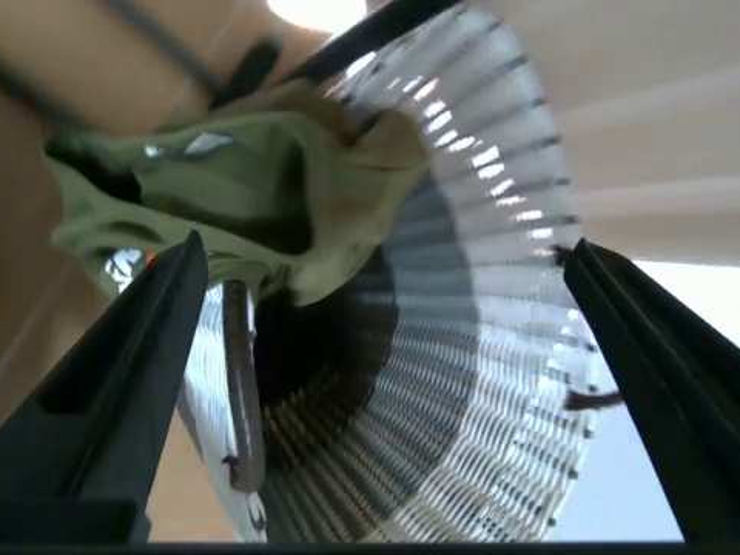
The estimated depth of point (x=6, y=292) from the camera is 58.8 cm.
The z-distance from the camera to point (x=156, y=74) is 63.2 cm.
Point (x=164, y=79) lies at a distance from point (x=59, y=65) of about 12.0 cm.
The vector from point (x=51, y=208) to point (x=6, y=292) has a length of 11.6 cm.
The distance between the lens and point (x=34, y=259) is 59.8 cm.
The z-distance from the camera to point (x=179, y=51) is 64.0 cm.
